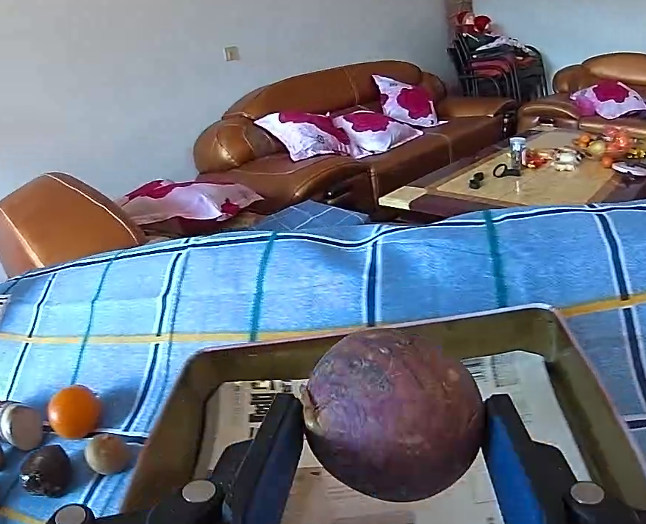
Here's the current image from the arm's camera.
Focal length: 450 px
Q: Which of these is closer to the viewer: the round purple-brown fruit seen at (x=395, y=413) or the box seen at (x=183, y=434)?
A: the round purple-brown fruit
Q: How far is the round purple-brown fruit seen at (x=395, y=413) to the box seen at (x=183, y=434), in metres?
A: 0.161 metres
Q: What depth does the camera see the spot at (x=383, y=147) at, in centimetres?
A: 239.5 centimetres
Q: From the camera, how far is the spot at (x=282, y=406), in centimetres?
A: 11.0 centimetres
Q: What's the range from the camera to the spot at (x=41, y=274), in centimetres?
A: 40.3 centimetres
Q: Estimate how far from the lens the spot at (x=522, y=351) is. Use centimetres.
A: 23.1 centimetres
